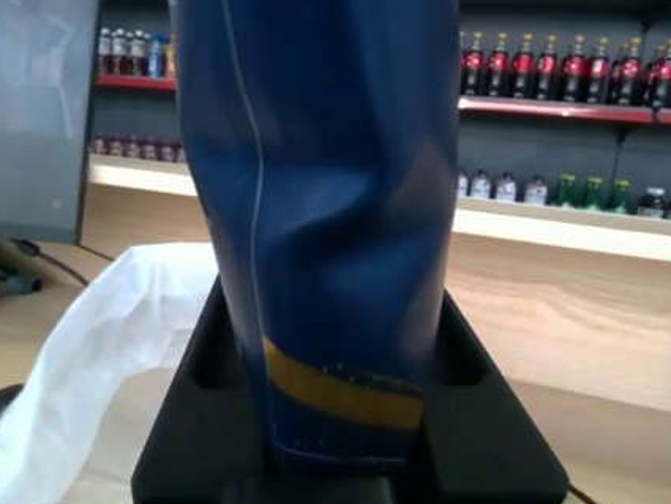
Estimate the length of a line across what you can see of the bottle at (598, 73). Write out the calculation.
Physical size ≈ 18.3 cm
Edge pixels: (597, 103), (601, 39)
Apparent size = √((601 − 597)² + (103 − 39)²) = 64 px
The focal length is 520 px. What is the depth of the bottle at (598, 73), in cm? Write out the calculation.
Depth = focal length × physical size ÷ apparent size = 520 × 18.3 ÷ 64 = 148.7 cm
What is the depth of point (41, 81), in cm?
50.2
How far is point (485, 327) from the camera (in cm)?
52.0
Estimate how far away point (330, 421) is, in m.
0.064
